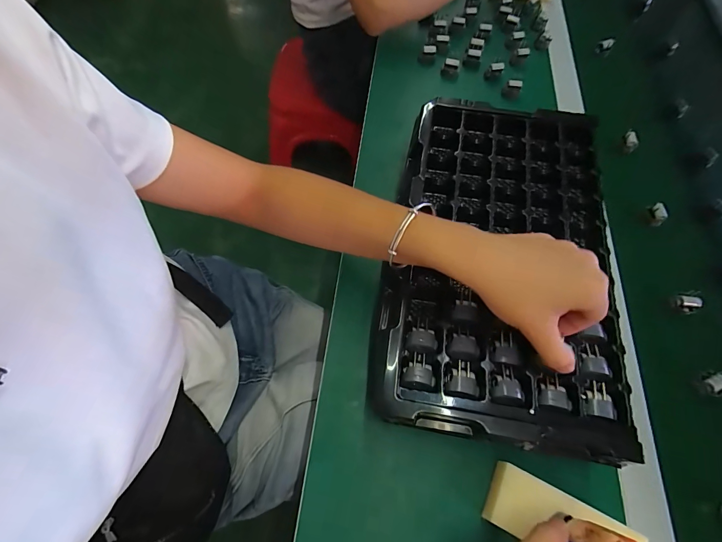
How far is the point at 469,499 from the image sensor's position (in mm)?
318

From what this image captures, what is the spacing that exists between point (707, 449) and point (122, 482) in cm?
54.4

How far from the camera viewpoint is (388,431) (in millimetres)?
343

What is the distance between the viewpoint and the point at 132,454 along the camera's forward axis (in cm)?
25.9

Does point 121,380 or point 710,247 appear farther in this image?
point 710,247

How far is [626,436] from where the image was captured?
0.894 feet

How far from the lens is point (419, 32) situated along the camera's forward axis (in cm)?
59.7

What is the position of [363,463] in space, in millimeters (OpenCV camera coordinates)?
(3, 183, 330)

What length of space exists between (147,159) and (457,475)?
376 mm

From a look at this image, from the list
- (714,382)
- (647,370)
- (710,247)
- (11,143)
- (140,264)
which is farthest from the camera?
(710,247)

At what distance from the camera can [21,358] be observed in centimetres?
18.9

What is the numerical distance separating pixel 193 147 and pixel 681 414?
0.568 m

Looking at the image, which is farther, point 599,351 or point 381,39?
point 381,39

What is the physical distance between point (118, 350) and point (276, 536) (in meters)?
0.743

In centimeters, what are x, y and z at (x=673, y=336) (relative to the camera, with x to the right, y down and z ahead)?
(36.3, 7.7, 40.5)

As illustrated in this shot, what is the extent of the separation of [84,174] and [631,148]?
657mm

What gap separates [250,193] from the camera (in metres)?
0.332

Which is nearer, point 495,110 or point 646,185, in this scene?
point 495,110

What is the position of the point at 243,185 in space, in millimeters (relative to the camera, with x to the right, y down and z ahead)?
(-112, -81, 331)

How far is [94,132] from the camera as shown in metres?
0.218

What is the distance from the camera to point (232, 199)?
0.332 metres

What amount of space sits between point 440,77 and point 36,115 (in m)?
0.540

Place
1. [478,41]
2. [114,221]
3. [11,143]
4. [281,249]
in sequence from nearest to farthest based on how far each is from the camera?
[11,143], [114,221], [478,41], [281,249]
